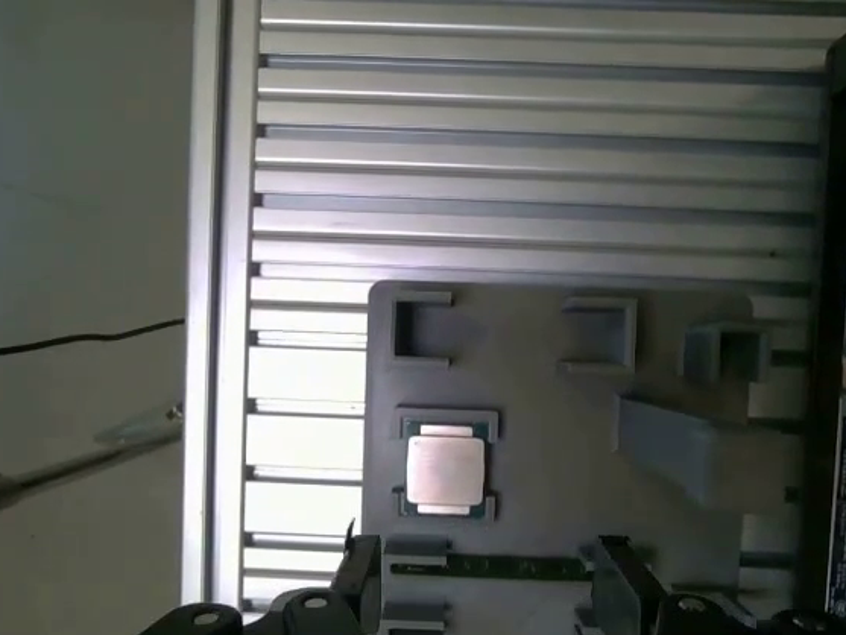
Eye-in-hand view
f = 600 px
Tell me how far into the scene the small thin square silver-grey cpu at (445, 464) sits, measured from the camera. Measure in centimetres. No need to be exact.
Approximately 33 centimetres
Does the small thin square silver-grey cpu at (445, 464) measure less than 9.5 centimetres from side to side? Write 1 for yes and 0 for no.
1
